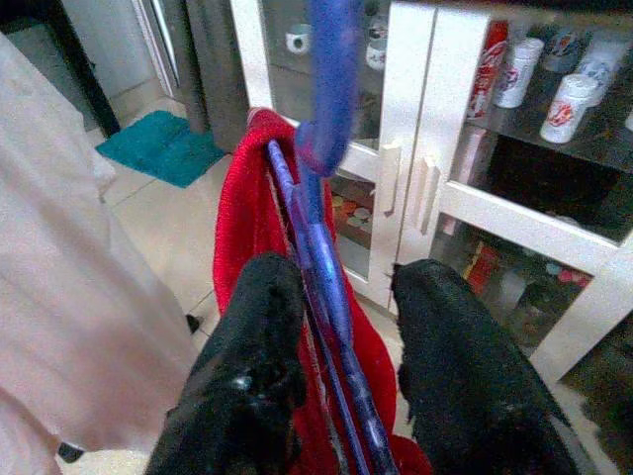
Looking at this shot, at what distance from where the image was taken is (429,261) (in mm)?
93

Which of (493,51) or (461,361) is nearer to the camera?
(461,361)

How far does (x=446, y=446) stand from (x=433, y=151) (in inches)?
23.89

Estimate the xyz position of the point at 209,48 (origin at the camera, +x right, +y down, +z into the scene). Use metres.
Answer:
(-0.289, -0.494, 1.085)

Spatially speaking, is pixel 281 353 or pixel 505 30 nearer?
pixel 281 353

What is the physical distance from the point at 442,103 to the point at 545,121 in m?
0.15

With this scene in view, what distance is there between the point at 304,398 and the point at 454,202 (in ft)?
2.14

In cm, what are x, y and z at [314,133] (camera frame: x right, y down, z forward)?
(0.0, -1.5, 6.3)

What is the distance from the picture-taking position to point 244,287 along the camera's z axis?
0.08 metres

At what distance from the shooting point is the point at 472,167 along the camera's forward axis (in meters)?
0.65

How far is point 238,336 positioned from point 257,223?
2.70 inches

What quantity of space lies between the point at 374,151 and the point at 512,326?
1.543 feet

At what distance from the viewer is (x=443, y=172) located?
0.64m

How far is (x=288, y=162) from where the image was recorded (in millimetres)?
130

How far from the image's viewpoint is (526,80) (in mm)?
578

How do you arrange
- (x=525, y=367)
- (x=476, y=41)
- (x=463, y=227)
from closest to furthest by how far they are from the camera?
(x=525, y=367)
(x=476, y=41)
(x=463, y=227)

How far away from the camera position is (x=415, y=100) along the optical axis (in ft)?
1.94

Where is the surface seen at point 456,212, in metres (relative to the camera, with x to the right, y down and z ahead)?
(0.240, -0.034, 0.688)

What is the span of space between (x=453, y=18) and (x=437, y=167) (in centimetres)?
22.1

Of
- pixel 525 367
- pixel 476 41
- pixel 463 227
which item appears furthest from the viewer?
pixel 463 227

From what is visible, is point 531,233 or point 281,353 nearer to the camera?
point 281,353

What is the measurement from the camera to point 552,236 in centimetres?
61.8

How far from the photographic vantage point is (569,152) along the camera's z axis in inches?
22.45
